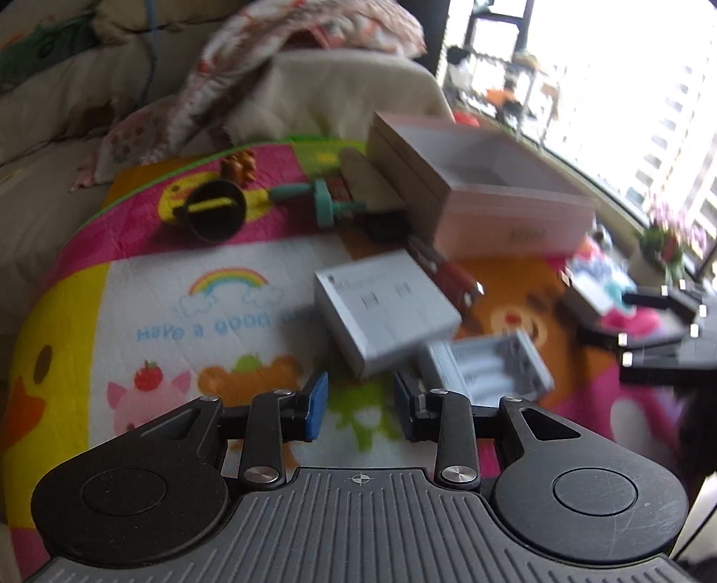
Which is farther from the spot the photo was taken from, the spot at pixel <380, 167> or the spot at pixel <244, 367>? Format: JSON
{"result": "spot at pixel <380, 167>"}
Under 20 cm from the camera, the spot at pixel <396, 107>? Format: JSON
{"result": false}
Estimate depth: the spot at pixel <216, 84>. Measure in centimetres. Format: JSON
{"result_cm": 37.6}
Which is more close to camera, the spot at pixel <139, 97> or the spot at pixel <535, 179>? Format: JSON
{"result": "spot at pixel <535, 179>"}
